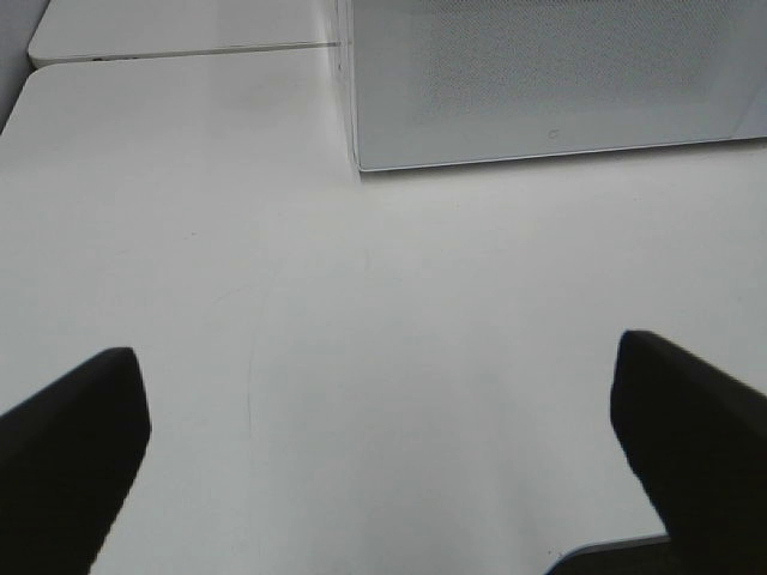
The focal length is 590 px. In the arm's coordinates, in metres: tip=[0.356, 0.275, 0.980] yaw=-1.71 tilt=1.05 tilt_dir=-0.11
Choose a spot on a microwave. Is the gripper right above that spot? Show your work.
Microwave: at (553, 84)
Going straight down, the gripper lands: below the picture
Error right in the picture ≈ 0.140 m
Error up in the picture ≈ 0.372 m
Picture right, in the arm's axes = (cos(yaw), sin(yaw)) = (cos(-1.71), sin(-1.71)) = (-0.139, -0.990)
Picture up, in the arm's axes = (-sin(yaw), cos(yaw)) = (0.990, -0.139)
Move = error right × picture right + error up × picture up = 0.140 × (-0.139, -0.990) + 0.372 × (0.990, -0.139) = (0.349, -0.190) m
New position = tip + move = (0.356, 0.275) + (0.349, -0.190) = (0.705, 0.085) m
Length of the move = √(0.349² + (-0.190)²) = 0.397 m
Lined up (within 0.02 m)? 0.397 ≥ 0.02, so no
